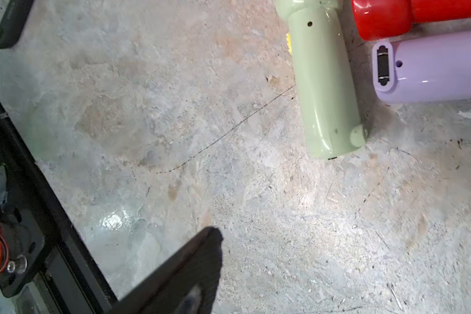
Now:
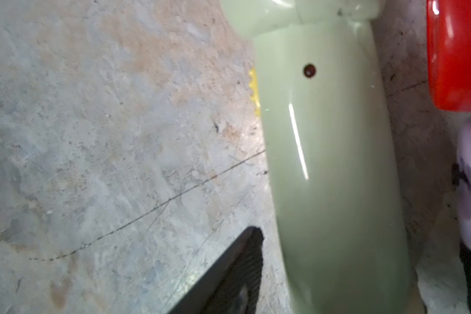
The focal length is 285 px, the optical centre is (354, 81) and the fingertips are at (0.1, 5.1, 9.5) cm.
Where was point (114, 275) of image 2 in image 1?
[207, 172]
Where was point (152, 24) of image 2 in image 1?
[234, 32]
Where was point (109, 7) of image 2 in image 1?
[212, 26]
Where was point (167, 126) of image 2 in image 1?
[241, 82]
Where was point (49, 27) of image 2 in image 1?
[179, 41]
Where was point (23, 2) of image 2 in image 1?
[165, 29]
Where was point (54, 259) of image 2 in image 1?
[172, 170]
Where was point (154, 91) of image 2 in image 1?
[234, 65]
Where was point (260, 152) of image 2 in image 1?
[289, 88]
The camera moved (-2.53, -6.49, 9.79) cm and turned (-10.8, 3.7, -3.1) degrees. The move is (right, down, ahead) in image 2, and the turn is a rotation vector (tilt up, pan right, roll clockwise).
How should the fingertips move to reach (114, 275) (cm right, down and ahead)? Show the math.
Match in image 1: (207, 172)
Lens distortion: small
With the camera's turn undone = (207, 172) rotated by (10.8, -3.7, 3.1) degrees = (186, 109)
Shift in y = 109 - 275 = -166 px
Pixels from centre = 109 - 81 = 28 px
Depth = (focal length * move down - pixels from centre * move ahead) / shift = (285 * (-6.49) - 28 * 9.79) / (-166) = (-1849.65 - 274.12) / (-166) = -2123.77 / (-166) = 12.8 cm
Right of the camera: about -10.9 cm
Down from the camera: about 8.2 cm
Offset = (right, down, depth) - fingertips = (-10.9, 8.2, 12.8) - (0.1, 5.1, 9.5) = (-11.0, 3.1, 3.3) cm
If I closed now, would that point be between the fingertips? no
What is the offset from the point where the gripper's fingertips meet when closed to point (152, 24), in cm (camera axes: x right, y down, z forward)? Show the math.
Match in image 1: (234, 32)
Lens distortion: small
With the camera's turn undone = (234, 32) rotated by (10.8, -3.7, 3.1) degrees = (209, -36)
Shift in y = -36 - 24 = -60 px
Pixels from centre = -36 - 81 = -117 px
Depth = (focal length * move down - pixels from centre * move ahead) / shift = (285 * (-6.49) - (-117) * 9.79) / (-60) = (-1849.65 - (-1145.43)) / (-60) = -704.22 / (-60) = 11.7 cm
Right of the camera = (x - centre x) * depth / focal length = (152 - 354) * 11.7 / 285 = -8.3 cm
Down from the camera = (y - centre y) * depth / focal length = (24 - 81) * 11.7 / 285 = -2.3 cm
Offset = (right, down, depth) - fingertips = (-8.3, -2.3, 11.7) - (0.1, 5.1, 9.5) = (-8.4, -7.4, 2.2) cm
If I closed now, would that point be between the fingertips? no
